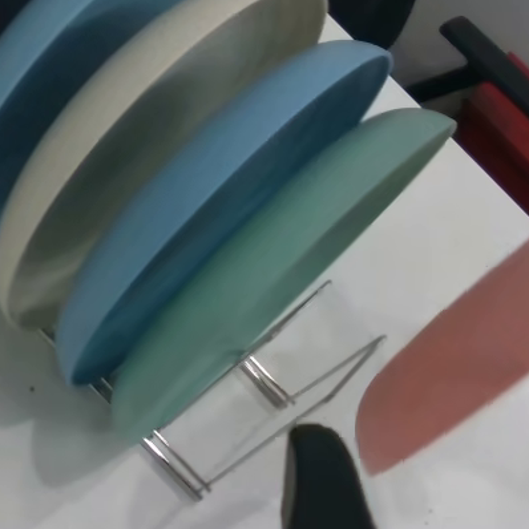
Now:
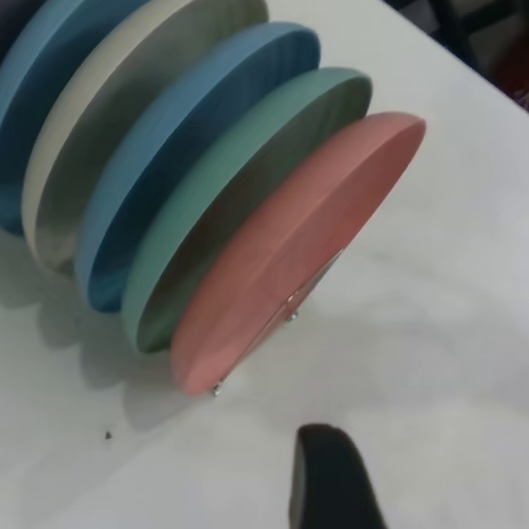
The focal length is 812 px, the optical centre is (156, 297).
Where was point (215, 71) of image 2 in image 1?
[297, 91]
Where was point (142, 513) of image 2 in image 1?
out of view
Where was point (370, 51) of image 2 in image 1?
hidden
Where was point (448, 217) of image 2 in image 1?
[440, 299]
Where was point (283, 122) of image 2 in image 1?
[383, 171]
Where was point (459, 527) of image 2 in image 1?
out of view
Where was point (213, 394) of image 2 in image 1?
[191, 494]
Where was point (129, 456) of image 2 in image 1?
out of view
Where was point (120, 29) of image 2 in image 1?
[171, 19]
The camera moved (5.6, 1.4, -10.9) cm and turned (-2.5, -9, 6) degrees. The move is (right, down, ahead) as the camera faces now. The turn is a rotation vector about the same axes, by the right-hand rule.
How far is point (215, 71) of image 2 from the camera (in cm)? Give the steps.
In image 1: (297, 91)
Lens distortion: small
Without the rotation = (297, 91) rotated by (2.5, 9, -6) degrees = (410, 23)
Disparity in x = 410 - 215 = 195 px
Pixels from centre = 410 - 156 = 254 px
Depth = (focal length * move right - pixels from centre * move ahead) / disparity = (812 * 5.6 - 254 * (-10.9)) / 195 = (4547.2 - (-2768.6)) / 195 = 7315.8 / 195 = 37.5 cm
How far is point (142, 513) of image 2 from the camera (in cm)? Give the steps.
In image 1: out of view, so can't triangulate
Depth ≈ 47.1 cm
